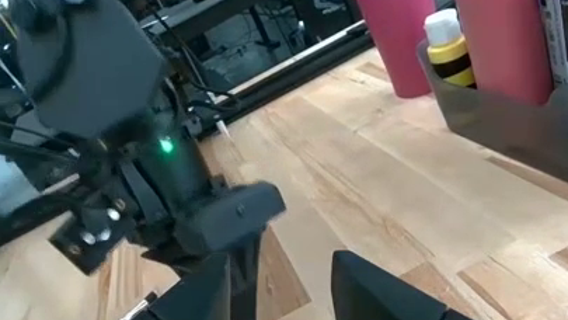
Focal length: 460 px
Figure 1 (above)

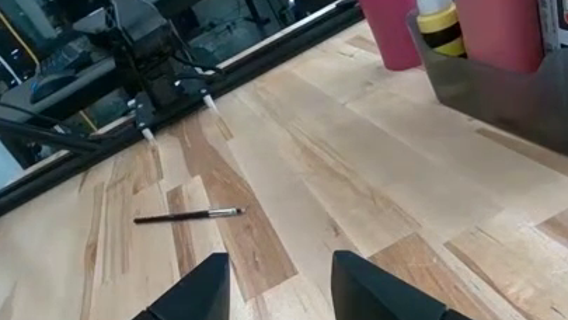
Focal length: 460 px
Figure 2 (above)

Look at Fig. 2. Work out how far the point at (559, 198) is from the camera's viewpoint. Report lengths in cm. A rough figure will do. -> 29
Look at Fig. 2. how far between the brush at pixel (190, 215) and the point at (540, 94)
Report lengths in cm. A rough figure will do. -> 31
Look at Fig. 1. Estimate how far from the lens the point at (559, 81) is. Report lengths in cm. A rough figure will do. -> 32
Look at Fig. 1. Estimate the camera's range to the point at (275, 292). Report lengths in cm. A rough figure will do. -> 35
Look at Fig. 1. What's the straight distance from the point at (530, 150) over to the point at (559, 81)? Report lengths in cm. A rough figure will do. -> 5
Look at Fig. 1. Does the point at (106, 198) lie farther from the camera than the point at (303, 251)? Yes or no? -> No
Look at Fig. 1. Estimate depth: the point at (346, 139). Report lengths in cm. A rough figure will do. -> 52
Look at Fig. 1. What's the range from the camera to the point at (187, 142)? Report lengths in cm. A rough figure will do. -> 29
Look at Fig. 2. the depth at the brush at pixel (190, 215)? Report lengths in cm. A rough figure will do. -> 45
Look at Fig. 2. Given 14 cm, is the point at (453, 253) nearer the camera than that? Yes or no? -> No
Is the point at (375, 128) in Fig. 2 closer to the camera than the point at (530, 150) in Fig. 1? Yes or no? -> No
